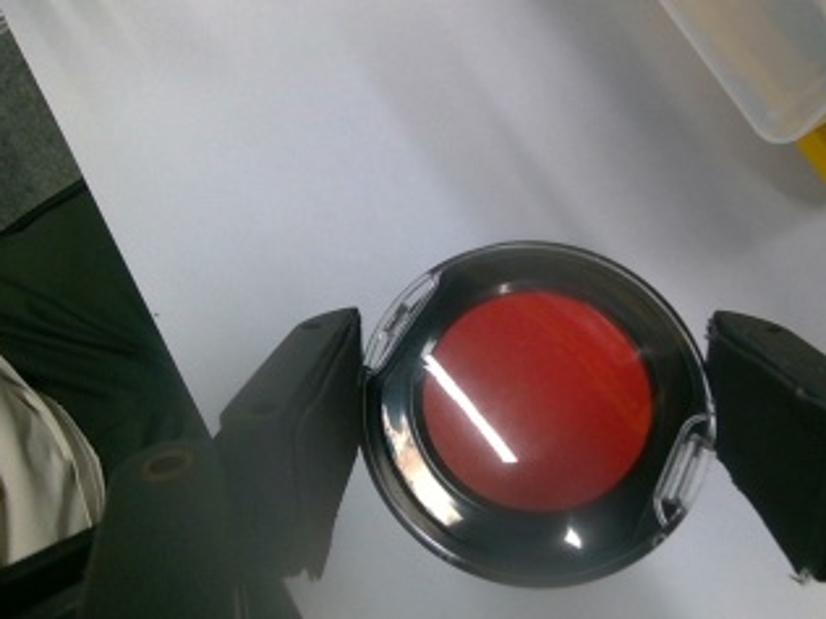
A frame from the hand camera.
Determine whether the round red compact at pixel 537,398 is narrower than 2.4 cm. No.
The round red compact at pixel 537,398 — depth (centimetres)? ~8.7 cm.
